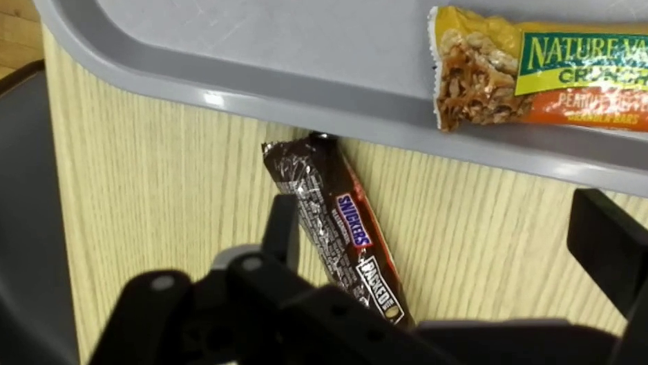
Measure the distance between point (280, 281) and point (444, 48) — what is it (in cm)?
13.2

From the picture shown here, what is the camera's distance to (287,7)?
0.726ft

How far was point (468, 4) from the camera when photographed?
20.5 centimetres

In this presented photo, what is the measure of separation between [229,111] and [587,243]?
15.7cm

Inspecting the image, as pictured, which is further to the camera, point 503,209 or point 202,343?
point 503,209

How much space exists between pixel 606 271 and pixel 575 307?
14.1 centimetres

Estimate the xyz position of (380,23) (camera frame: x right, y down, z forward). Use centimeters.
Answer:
(2.5, -7.0, 21.6)

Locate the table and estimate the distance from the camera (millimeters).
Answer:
(155, 188), 282 millimeters

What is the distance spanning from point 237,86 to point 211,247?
0.104 meters

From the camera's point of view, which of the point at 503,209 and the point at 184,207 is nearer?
the point at 503,209

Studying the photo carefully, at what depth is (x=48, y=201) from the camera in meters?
0.675

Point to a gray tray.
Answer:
(238, 15)

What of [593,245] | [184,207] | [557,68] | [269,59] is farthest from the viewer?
[184,207]

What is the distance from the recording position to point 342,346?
83 millimetres

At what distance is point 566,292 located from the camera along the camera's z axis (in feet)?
0.844

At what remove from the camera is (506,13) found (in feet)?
0.669

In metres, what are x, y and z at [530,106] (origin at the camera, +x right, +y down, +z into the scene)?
(0.081, -0.029, 0.192)

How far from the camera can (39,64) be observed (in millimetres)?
963

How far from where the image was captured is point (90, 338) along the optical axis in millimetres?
344
